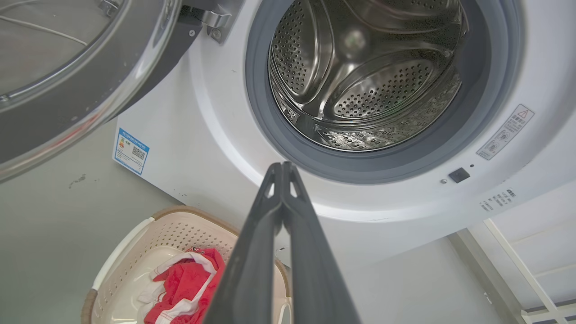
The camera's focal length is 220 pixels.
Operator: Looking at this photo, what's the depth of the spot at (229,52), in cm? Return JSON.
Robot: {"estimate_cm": 31.8}
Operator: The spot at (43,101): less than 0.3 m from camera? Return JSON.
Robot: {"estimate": true}
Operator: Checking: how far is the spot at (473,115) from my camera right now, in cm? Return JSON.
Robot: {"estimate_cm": 28.7}
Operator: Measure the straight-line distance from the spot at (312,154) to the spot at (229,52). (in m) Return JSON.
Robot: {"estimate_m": 0.218}
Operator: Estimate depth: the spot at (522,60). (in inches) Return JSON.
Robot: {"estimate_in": 9.5}
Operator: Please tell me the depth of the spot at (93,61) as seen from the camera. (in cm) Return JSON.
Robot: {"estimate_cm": 17.4}
